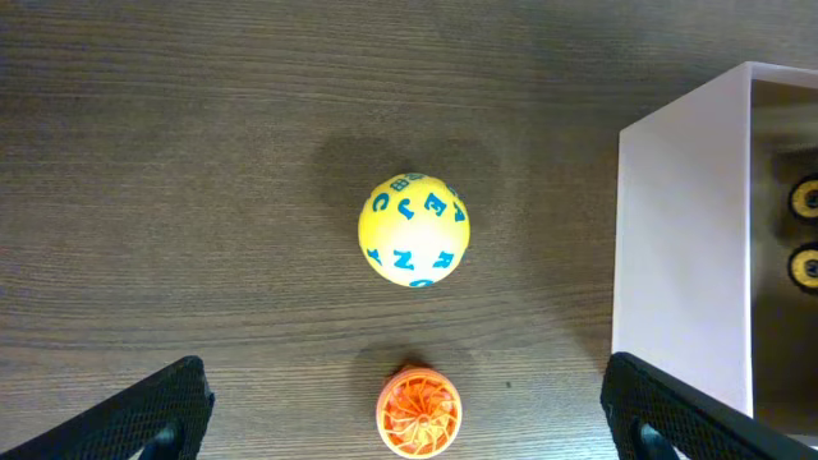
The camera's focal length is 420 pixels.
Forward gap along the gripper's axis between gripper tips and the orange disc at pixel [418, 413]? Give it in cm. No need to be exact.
~10 cm

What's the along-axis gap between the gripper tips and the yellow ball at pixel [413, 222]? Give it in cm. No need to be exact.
~13 cm

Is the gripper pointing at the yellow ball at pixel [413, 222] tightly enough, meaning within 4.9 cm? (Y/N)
Y

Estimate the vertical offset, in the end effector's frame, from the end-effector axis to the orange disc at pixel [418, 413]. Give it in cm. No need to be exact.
down by 13 cm

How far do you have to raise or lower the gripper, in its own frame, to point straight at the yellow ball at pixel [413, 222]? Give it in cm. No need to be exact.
down by 2 cm

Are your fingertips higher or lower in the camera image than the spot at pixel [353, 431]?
higher

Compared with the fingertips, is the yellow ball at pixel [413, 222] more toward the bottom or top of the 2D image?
top

